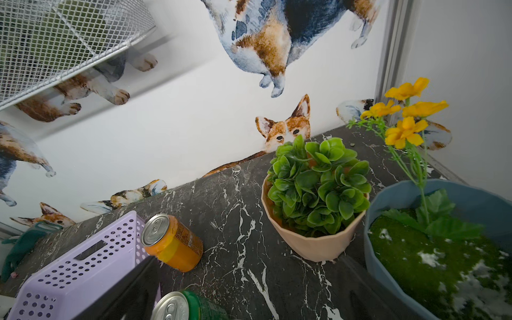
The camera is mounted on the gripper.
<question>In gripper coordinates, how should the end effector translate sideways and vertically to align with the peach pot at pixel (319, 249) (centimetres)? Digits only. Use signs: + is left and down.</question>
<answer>[-8.9, 10.7]</answer>
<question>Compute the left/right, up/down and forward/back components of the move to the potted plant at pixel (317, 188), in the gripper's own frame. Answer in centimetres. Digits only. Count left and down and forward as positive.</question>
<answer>[-8.2, 3.5, 11.9]</answer>
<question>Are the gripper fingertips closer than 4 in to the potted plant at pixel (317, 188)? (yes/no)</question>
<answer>No.</answer>
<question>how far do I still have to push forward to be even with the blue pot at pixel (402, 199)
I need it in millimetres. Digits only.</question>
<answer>118</answer>
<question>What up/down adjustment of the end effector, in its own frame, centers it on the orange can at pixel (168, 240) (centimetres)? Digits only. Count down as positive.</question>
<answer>15.2</answer>
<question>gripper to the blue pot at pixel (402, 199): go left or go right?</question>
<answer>right</answer>
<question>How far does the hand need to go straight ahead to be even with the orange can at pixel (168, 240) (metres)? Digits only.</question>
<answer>0.147</answer>
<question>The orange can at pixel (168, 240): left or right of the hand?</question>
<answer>left</answer>
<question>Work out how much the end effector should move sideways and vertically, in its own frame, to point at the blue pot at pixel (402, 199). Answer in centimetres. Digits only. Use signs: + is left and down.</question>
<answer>[-19.0, 5.0]</answer>
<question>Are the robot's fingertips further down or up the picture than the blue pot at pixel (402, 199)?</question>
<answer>Down.</answer>
